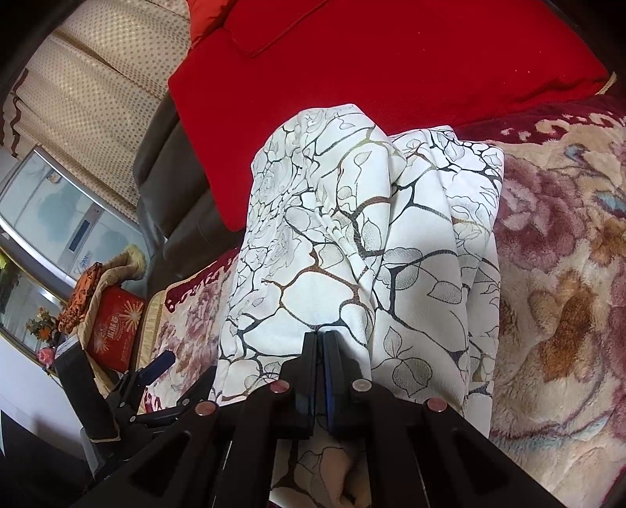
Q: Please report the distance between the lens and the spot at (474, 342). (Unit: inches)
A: 4.1 inches.
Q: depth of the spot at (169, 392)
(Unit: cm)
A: 37.5 centimetres.
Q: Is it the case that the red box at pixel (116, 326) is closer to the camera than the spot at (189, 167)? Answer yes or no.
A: No.
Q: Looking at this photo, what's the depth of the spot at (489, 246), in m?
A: 0.121 metres.
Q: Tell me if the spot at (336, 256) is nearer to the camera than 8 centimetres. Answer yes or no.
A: No.
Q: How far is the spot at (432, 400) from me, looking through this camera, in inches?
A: 2.6 inches.
